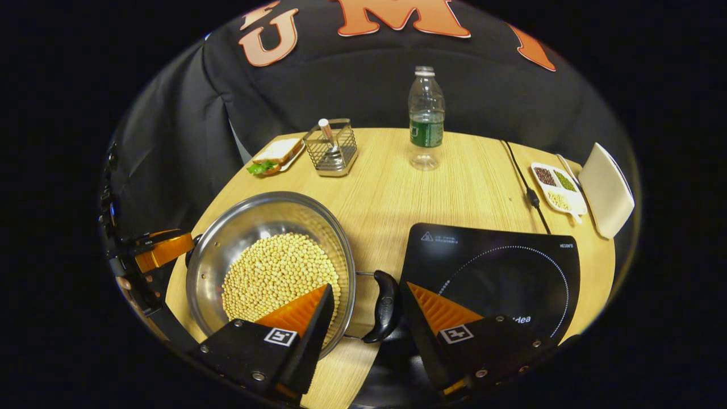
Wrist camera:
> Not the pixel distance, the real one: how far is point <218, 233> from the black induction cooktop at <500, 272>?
37.2 cm
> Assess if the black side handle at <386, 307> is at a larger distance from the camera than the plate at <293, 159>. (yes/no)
no
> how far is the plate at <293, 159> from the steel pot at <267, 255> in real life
28.7 cm
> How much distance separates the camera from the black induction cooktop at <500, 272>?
14.1 cm
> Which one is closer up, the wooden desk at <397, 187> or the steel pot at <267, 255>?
the steel pot
